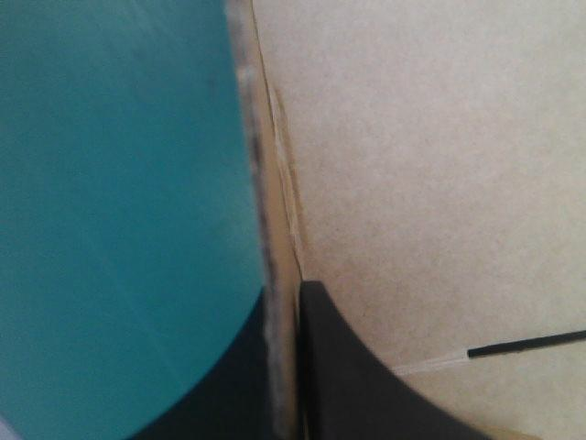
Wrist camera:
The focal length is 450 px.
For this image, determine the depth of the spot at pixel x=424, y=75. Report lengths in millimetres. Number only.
189

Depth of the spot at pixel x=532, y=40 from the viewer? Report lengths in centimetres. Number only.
17.5

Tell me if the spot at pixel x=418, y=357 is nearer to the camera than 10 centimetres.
No

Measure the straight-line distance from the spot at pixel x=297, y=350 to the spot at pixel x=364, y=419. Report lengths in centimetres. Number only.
4.9

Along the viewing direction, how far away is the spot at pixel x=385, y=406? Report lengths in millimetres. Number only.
65

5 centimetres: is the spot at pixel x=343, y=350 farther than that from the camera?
Yes

